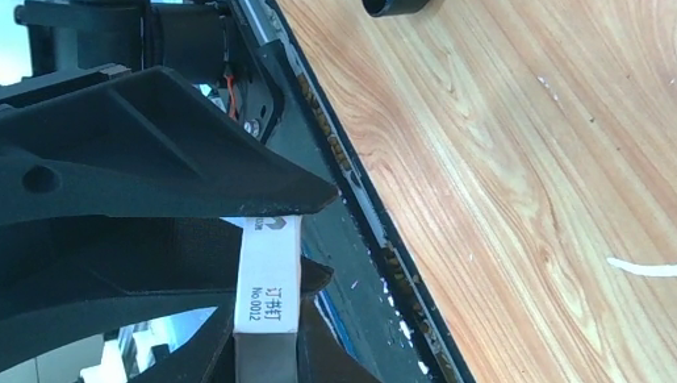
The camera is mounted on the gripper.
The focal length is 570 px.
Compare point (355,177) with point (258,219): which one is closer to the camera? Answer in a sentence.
That's point (258,219).
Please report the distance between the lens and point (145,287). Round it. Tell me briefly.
7 inches or so.
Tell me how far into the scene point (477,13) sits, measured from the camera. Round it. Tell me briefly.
Maybe 10 inches.
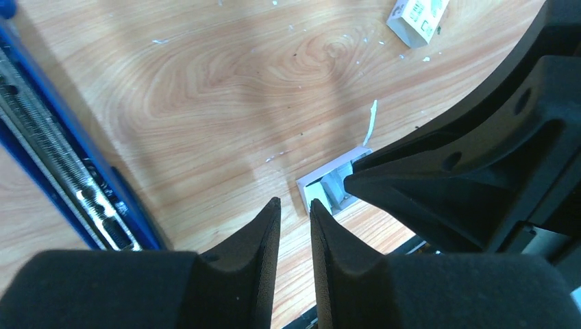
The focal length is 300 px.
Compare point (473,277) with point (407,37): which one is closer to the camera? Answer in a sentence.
That's point (473,277).
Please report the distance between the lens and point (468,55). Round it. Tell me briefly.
10 inches or so.
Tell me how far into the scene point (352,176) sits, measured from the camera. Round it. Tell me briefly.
Maybe 7 inches.
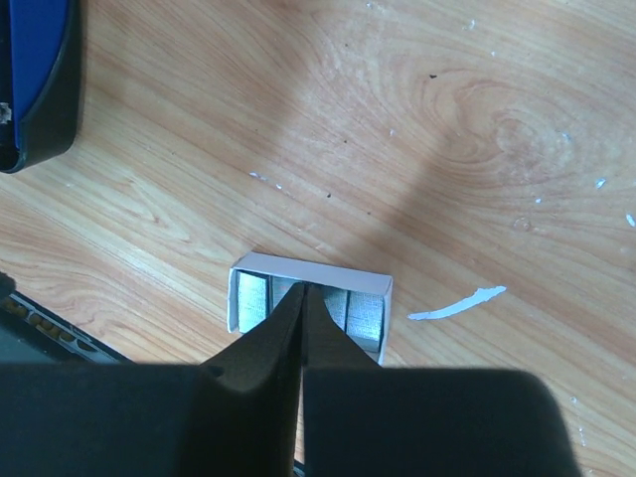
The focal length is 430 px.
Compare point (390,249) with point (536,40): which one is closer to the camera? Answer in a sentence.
That's point (536,40).
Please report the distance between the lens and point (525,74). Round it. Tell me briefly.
4 inches or so.
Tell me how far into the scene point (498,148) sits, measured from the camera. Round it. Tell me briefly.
Maybe 5 inches.
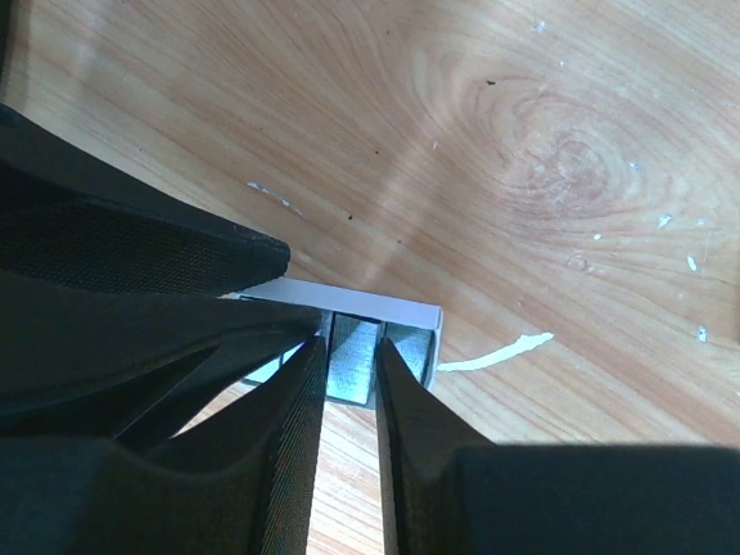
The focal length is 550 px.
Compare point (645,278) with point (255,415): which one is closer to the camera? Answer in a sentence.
That's point (255,415).
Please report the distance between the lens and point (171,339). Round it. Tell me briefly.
4 inches or so.
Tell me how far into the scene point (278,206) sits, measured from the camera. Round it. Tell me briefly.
Maybe 6 inches.
